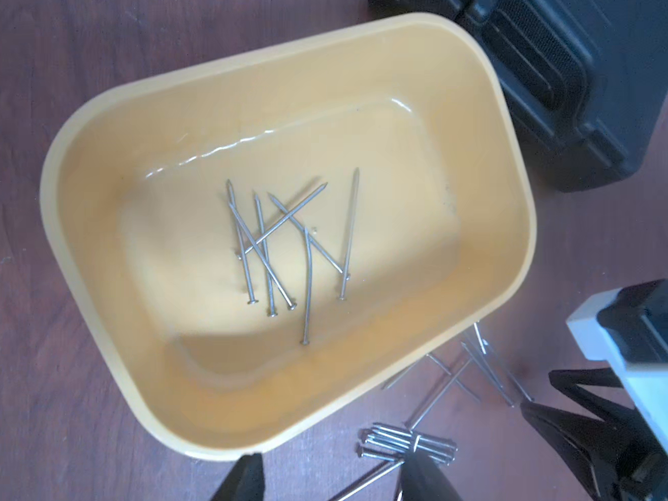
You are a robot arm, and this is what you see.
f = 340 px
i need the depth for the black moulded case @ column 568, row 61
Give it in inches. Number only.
9.2

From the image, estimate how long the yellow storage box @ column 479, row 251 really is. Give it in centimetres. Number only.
24.6

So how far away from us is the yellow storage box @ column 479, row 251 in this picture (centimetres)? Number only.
24.5

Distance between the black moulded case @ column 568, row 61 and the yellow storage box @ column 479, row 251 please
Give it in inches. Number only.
5.3

